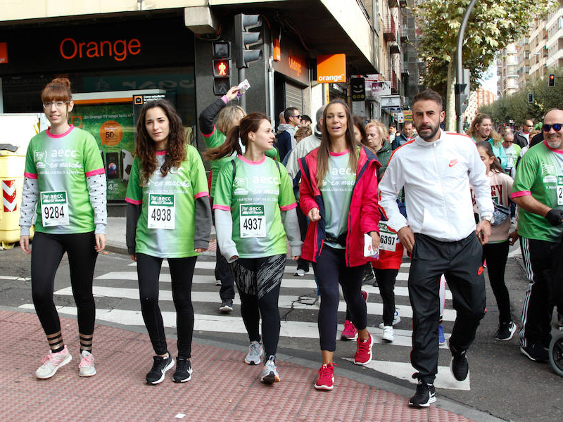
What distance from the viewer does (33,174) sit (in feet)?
14.6

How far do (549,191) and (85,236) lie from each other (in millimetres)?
3388

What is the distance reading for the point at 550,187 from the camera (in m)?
5.11

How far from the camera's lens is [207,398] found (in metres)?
4.20

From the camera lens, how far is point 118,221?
14.5 metres

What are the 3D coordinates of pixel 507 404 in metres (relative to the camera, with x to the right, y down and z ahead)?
(1.44, 1.24, 4.34)

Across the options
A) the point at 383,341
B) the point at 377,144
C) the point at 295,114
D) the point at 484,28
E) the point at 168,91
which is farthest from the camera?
the point at 484,28

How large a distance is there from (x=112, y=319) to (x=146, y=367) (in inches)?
76.2

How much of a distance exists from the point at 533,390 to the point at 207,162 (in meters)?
10.4

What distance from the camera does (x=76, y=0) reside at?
13.9m

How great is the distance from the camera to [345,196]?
4513 millimetres

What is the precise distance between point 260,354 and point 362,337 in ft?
2.53

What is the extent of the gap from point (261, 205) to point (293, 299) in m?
3.15

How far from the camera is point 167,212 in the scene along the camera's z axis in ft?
14.1

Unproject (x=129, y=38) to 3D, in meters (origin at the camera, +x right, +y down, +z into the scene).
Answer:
(-3.39, -3.84, 15.02)

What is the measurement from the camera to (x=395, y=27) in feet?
138

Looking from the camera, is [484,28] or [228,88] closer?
[228,88]

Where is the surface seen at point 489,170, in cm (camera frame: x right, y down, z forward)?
(176, -34, 575)

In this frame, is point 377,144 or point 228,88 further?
point 228,88

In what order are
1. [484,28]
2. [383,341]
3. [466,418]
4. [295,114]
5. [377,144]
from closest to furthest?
1. [466,418]
2. [383,341]
3. [377,144]
4. [295,114]
5. [484,28]

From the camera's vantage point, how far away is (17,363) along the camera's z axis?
483cm

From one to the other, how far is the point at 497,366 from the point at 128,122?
39.4ft
